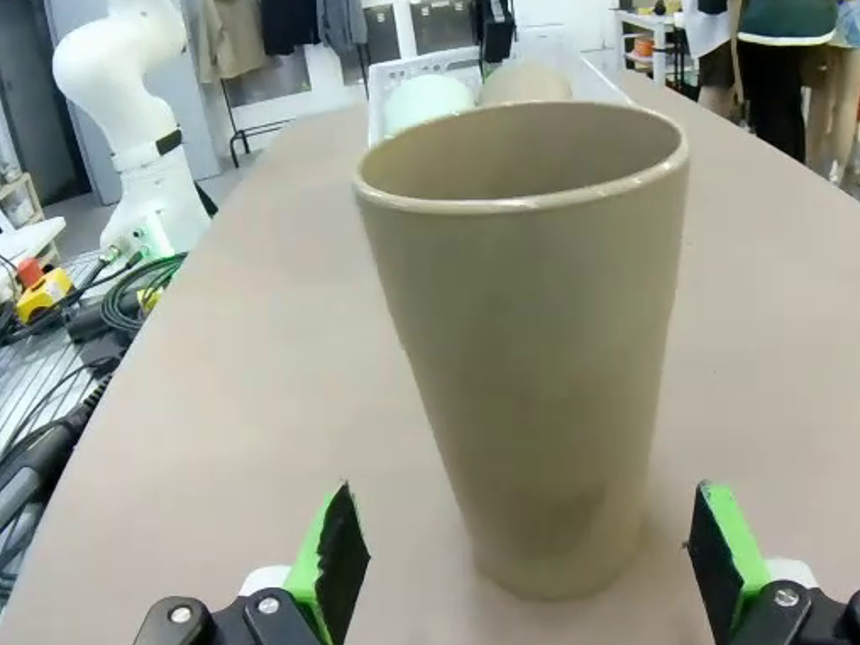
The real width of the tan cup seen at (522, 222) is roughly 7 centimeters.
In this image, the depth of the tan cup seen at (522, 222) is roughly 12 centimeters.
